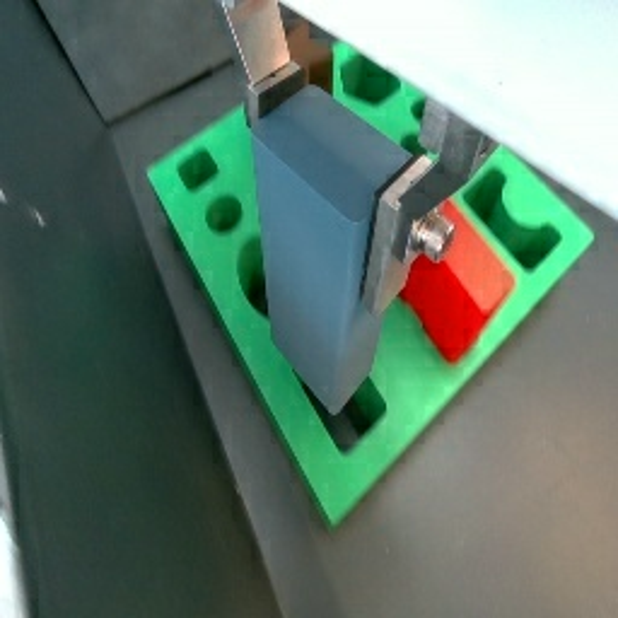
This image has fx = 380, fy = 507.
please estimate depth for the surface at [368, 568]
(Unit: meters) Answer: Approximately 0.233 m.
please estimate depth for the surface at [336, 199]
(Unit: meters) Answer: Approximately 0.120 m.
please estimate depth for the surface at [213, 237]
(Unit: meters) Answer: Approximately 0.261 m.
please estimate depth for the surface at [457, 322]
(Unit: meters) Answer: Approximately 0.202 m.
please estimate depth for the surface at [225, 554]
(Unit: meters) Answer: Approximately 0.203 m.
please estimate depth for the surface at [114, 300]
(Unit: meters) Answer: Approximately 0.226 m.
